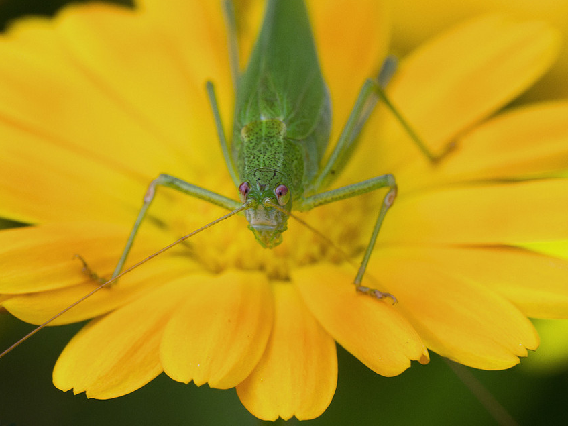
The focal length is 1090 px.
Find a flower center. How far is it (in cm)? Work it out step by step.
Position in the image: (295, 246)
Endpoints: (195, 255), (369, 229)
Size in the image = sqrt((369 - 195)^2 + (255 - 229)^2) = 176 px
Real size ≈ 1.5 cm
Depth = focal length * real size / size in the image = 1090 * 1.5 / 176 = 9.3 cm
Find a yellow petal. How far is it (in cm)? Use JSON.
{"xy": [45, 255], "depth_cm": 8.3}
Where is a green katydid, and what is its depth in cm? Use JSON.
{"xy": [285, 119], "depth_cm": 9.5}
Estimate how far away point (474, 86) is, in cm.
10.0
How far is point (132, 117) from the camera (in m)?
0.106
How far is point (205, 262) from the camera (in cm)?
9.4
